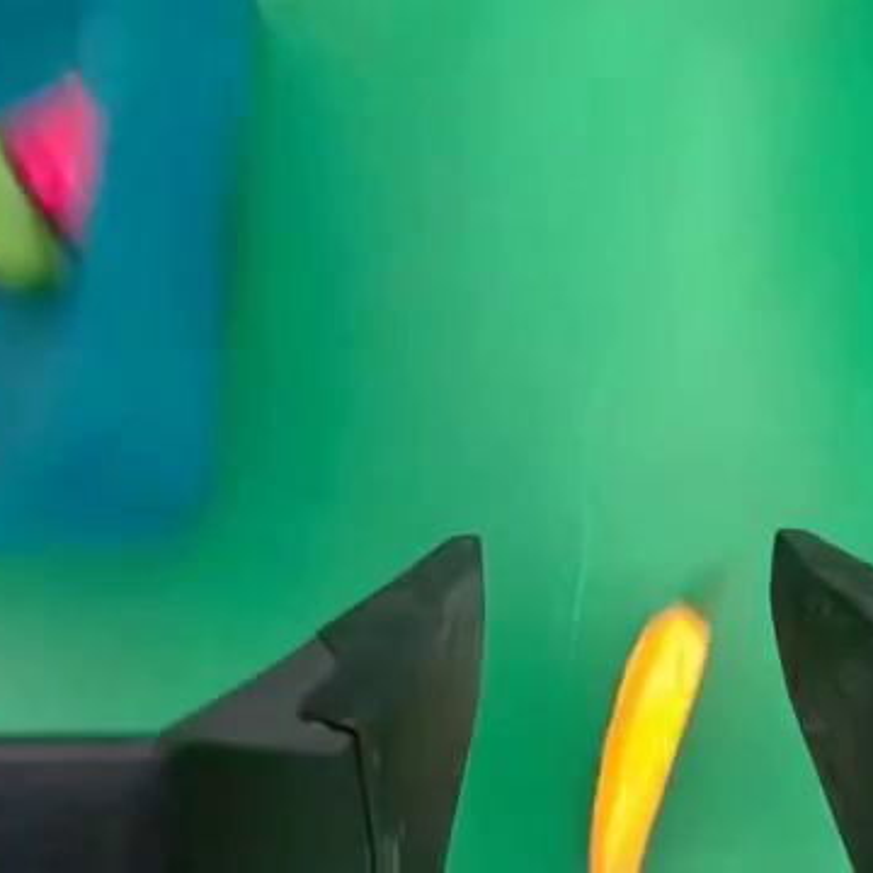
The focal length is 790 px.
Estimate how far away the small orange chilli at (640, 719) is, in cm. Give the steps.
True size ~ 1.6 cm
Edge pixels: (611, 710), (684, 734)
Apparent size = sqrt((684 - 611)**2 + (734 - 710)**2) = 77 px
Depth = focal length * true size / apparent size = 790 * 1.6 / 77 = 16.4 cm
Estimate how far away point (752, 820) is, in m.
0.165
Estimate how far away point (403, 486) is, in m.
0.185
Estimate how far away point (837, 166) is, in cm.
21.1
